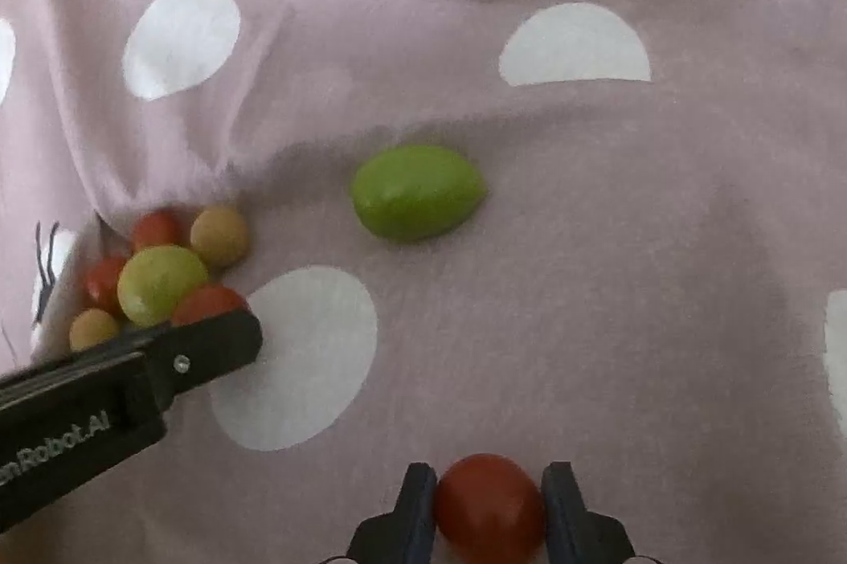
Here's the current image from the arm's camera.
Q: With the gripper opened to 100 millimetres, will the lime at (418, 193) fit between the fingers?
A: Yes
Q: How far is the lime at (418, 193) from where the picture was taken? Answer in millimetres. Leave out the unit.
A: 155
